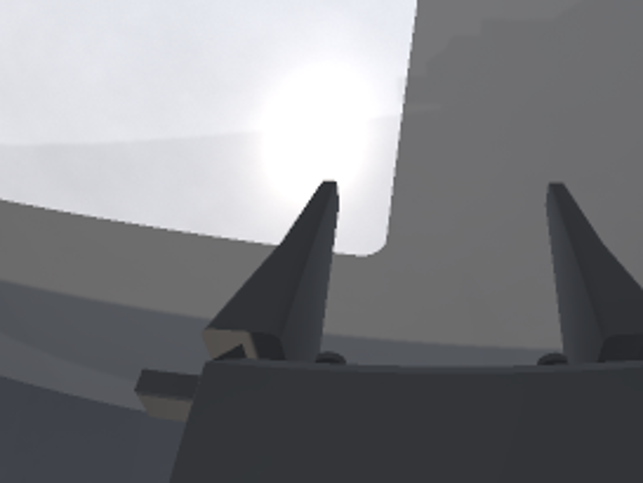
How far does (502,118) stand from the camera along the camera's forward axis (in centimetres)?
22.3

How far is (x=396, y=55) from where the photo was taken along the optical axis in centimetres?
21.2

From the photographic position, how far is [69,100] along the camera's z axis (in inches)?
9.83

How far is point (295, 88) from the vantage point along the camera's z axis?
228mm

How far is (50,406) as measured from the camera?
0.563 meters

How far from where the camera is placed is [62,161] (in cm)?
27.5
